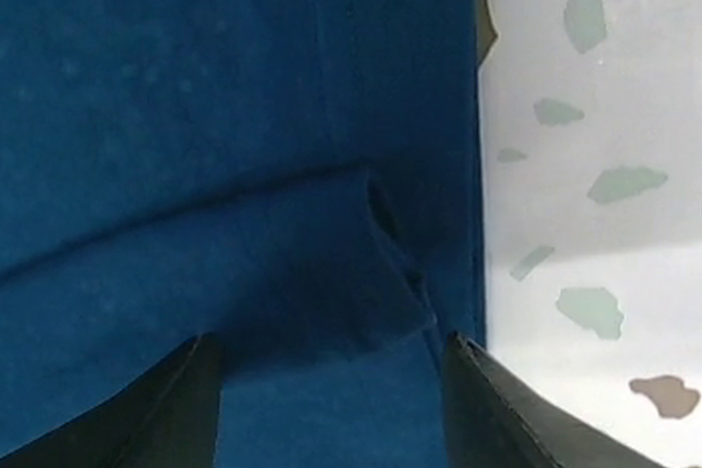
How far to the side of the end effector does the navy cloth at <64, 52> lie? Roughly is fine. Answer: left: 0.05 metres
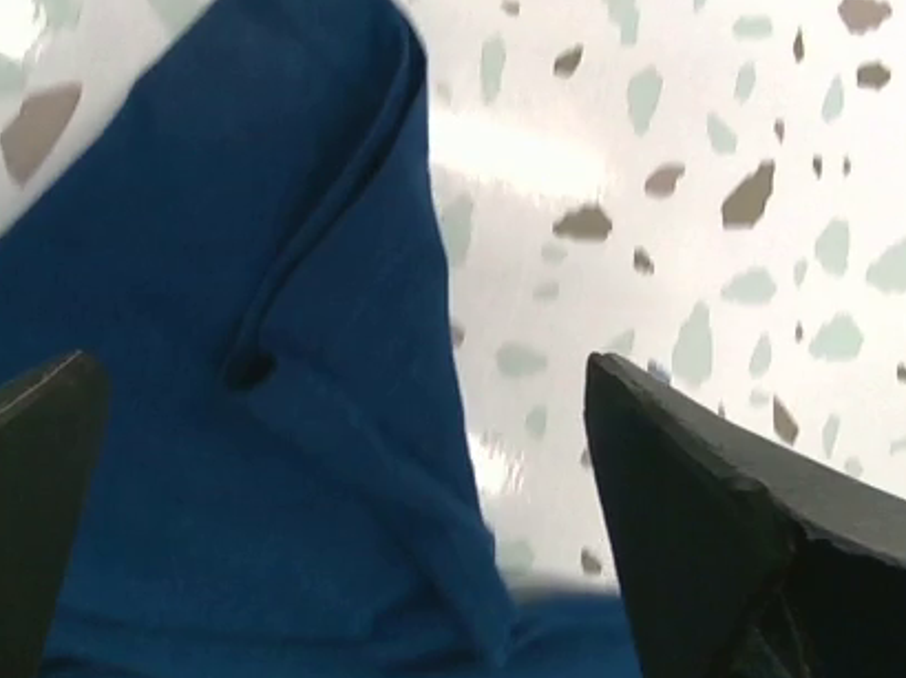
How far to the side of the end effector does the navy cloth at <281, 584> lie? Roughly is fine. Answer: left: 0.02 metres
